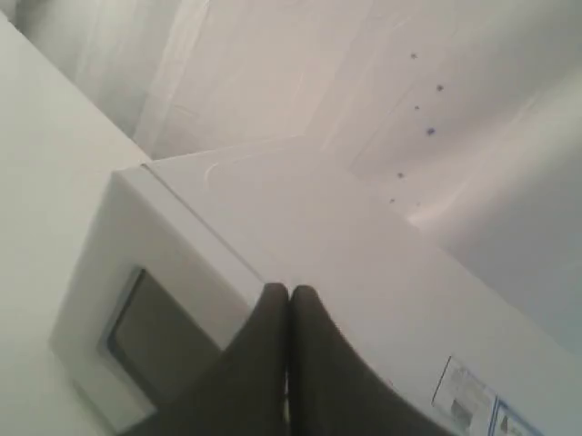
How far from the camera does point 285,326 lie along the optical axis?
3.66 inches

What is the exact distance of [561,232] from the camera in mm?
600

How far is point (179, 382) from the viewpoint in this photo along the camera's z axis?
40.1 cm

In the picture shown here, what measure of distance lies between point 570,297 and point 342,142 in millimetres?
389

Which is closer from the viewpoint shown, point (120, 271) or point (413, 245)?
point (120, 271)

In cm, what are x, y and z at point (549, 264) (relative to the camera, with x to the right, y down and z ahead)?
(35.5, 9.0, 61.7)

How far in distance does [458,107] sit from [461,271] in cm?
24.7

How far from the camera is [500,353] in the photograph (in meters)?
0.397

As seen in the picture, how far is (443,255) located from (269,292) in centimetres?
44.7

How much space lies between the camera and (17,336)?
0.482 m

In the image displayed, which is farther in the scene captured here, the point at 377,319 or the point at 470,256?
the point at 470,256

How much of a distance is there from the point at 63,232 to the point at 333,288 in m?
0.438

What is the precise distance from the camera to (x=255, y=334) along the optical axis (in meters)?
0.088

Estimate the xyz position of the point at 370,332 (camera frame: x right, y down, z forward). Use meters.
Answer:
(0.060, 0.100, 0.335)

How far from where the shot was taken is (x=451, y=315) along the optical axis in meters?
0.411

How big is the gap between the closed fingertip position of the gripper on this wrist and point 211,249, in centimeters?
21.3

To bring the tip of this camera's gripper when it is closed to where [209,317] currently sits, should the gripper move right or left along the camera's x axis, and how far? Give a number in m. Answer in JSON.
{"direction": "left", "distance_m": 0.059}

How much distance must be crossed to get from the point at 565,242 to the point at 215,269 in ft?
1.662

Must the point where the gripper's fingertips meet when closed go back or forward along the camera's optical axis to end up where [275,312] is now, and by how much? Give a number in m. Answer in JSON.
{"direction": "back", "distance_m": 0.022}

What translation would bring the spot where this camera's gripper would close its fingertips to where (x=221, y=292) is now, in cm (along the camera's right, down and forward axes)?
(-4.8, 3.5, 19.8)

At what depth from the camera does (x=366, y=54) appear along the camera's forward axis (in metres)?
0.672

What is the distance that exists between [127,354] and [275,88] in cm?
48.8

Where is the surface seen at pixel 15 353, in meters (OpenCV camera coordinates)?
(-0.283, 0.160, 0.466)

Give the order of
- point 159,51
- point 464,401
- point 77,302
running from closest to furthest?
point 464,401 < point 77,302 < point 159,51

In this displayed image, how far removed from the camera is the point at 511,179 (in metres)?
0.616

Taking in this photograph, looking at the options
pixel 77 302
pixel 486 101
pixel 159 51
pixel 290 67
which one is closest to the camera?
pixel 77 302

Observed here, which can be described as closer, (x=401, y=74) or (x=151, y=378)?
(x=151, y=378)
